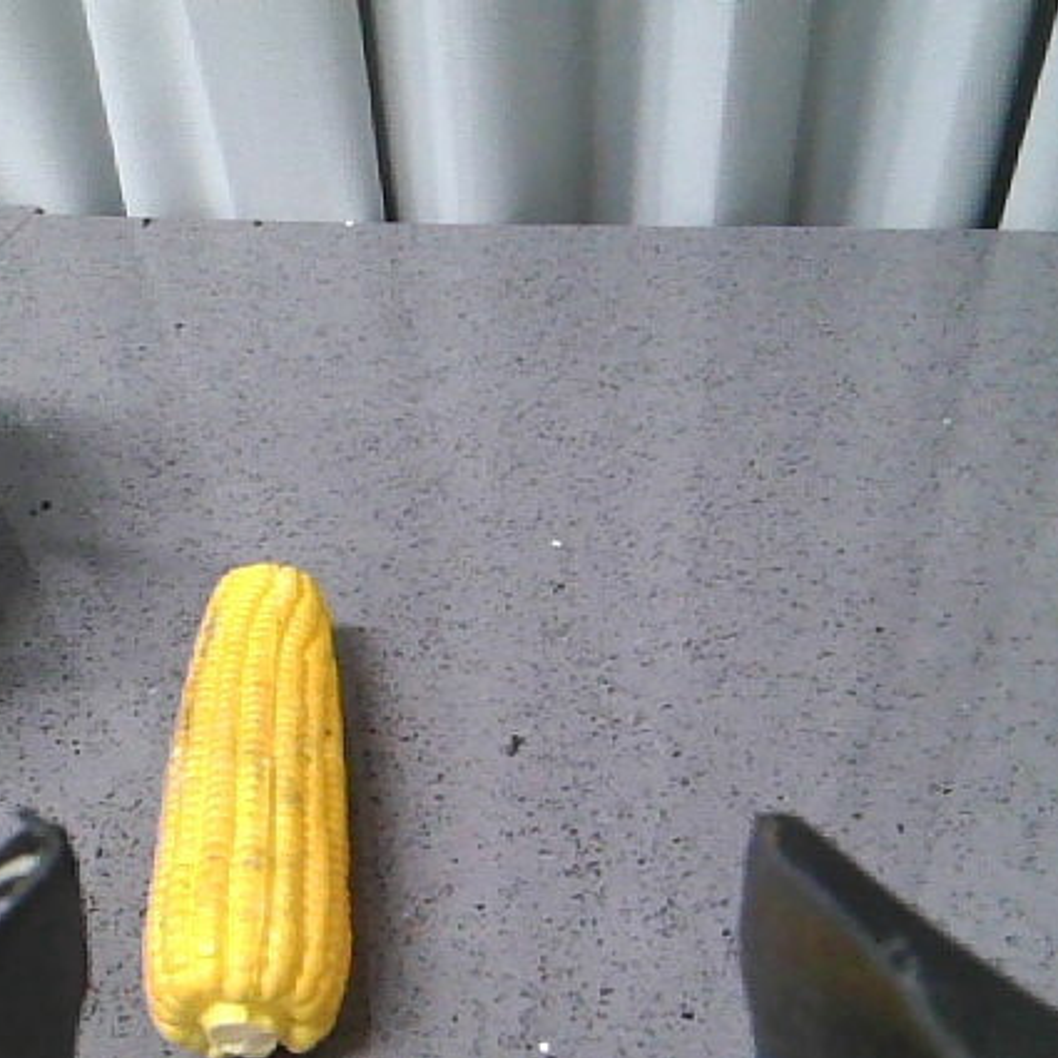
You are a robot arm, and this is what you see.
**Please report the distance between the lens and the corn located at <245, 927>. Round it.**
Maybe 0.28 m.

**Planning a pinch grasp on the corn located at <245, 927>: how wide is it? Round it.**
The corn located at <245, 927>: about 0.05 m.

